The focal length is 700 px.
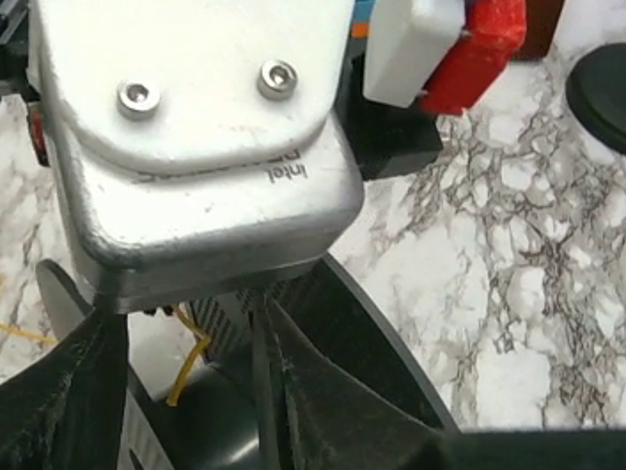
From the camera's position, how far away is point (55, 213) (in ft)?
1.375

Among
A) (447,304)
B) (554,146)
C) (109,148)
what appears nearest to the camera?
(109,148)

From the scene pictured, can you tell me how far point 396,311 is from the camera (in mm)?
419

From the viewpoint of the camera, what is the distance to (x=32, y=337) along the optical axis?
1.217ft

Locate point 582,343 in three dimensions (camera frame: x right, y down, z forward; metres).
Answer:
(0.154, 0.063, 0.428)

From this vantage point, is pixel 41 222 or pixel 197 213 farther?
pixel 41 222

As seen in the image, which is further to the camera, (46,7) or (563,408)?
(563,408)

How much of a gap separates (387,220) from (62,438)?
38.2cm

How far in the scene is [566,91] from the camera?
0.553 m

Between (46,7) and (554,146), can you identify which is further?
(554,146)

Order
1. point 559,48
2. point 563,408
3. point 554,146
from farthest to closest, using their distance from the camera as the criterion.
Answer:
point 559,48, point 554,146, point 563,408

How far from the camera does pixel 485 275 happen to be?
1.457 ft

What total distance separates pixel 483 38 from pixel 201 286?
2.04 inches

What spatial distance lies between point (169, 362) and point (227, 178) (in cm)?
30.2

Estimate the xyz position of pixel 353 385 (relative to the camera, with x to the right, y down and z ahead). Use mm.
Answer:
(5, 21, 100)

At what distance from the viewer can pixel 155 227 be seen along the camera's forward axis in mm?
88

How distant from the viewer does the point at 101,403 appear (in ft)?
0.373

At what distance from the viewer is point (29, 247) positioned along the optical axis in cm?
40.3

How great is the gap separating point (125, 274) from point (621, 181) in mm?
482

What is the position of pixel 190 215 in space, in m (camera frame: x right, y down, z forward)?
(-0.016, -0.003, 0.089)

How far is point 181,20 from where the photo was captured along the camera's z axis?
0.096 m

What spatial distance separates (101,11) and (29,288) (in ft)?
1.085

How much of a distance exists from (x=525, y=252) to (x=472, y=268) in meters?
0.039
